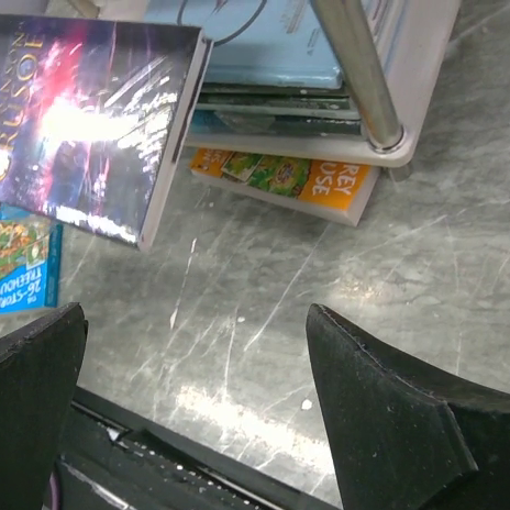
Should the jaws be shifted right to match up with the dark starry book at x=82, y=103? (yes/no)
no
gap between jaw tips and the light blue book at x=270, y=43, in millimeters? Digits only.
251
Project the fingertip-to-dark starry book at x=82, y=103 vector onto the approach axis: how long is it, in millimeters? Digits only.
207
